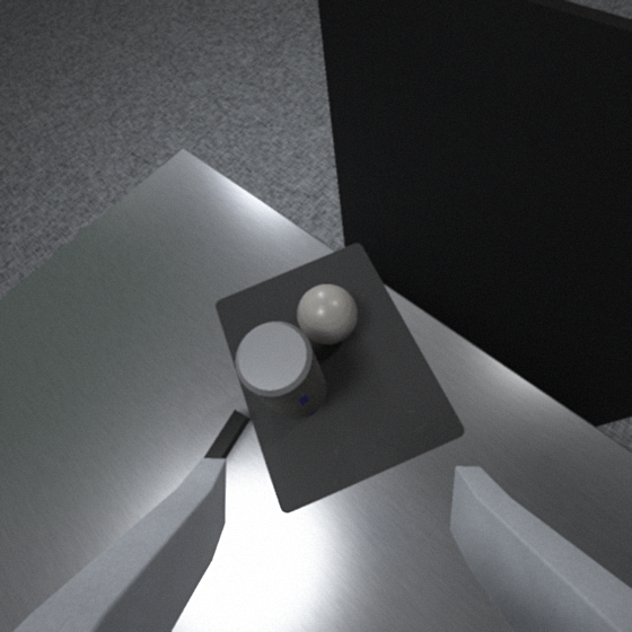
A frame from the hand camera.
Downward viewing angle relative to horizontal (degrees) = 65
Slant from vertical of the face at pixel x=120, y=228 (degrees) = 90
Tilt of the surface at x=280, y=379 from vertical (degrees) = 90
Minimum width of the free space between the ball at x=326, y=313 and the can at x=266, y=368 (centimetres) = 1.9
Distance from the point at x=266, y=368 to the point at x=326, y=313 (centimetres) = 10.4
